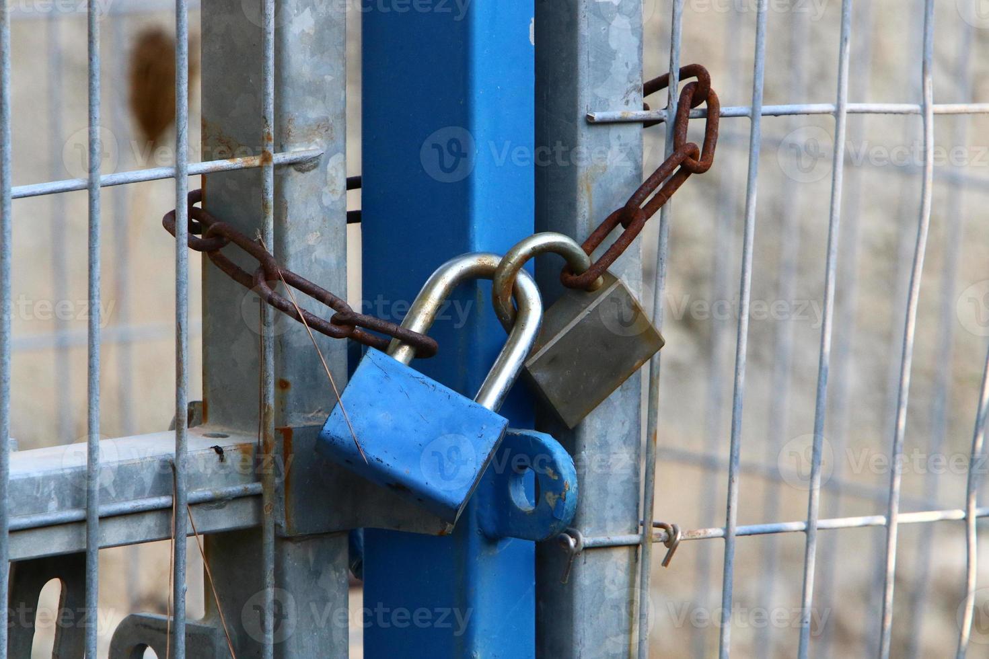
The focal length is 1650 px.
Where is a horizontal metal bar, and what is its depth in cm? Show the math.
Pixel: (164, 173)
Edges: (13, 194), (321, 152)
Span in the image = sqrt((321 - 13)**2 + (194 - 152)**2) = 311 px
True span ~ 11.4 cm
Depth = focal length * true span / span in the image = 1650 * 11.4 / 311 = 60.5 cm
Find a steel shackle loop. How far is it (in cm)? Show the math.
Pixel: (517, 335)
Edges: (429, 278), (524, 361)
Span in the image = sqrt((524 - 429)**2 + (361 - 278)**2) = 126 px
True span ~ 4.9 cm
Depth = focal length * true span / span in the image = 1650 * 4.9 / 126 = 64.2 cm
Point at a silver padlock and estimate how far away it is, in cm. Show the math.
Pixel: (578, 331)
Edges: (529, 236), (610, 394)
Span in the image = sqrt((610 - 529)**2 + (394 - 236)**2) = 178 px
True span ~ 7.1 cm
Depth = focal length * true span / span in the image = 1650 * 7.1 / 178 = 65.8 cm
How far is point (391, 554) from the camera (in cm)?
67.6
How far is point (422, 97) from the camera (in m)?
0.65
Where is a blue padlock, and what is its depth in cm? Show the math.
Pixel: (425, 409)
Edges: (382, 484), (520, 273)
Span in the image = sqrt((520 - 382)**2 + (484 - 273)**2) = 252 px
True span ~ 9.5 cm
Depth = focal length * true span / span in the image = 1650 * 9.5 / 252 = 62.2 cm
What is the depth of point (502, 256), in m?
0.65
